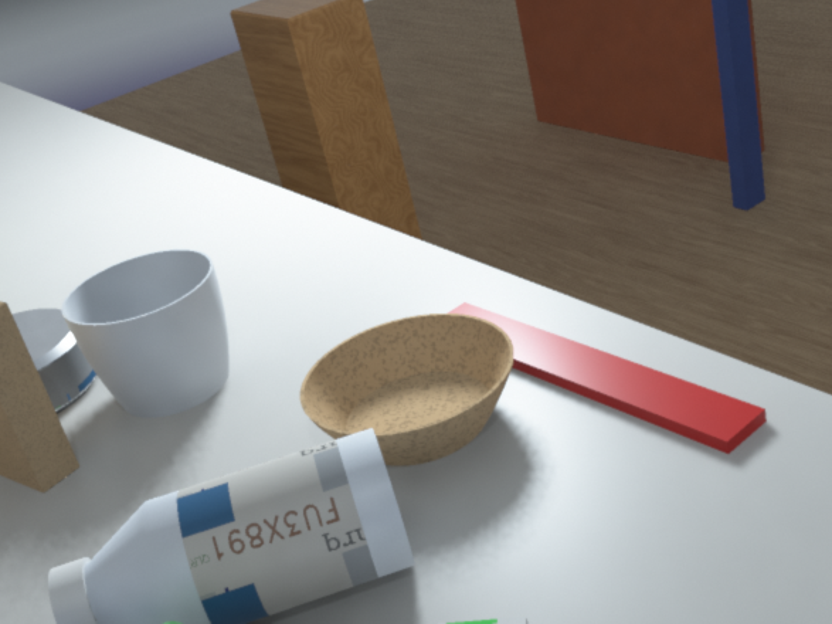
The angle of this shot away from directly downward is 62°.
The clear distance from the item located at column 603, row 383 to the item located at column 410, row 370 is 1.7cm.
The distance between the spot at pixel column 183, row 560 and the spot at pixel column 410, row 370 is 18.7cm.
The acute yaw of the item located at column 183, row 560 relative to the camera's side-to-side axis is 13°.
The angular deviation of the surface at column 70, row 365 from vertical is 0°.
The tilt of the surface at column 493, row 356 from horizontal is 60°.
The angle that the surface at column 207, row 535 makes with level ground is 38°.
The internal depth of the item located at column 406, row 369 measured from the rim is 2.5cm.
